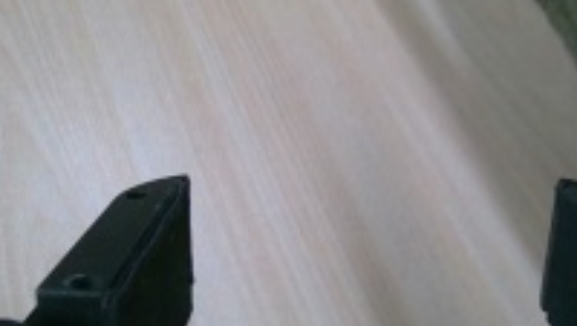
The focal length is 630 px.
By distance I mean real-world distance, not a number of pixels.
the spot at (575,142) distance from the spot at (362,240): 2.7 in.
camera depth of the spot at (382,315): 7.0 in.
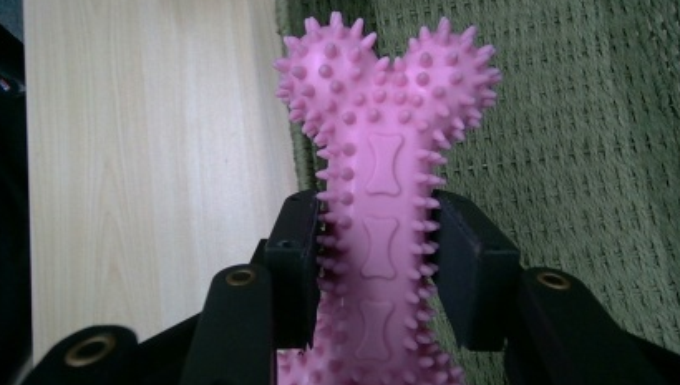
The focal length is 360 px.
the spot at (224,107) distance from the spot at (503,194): 8.9 in.
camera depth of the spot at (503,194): 10.3 in.
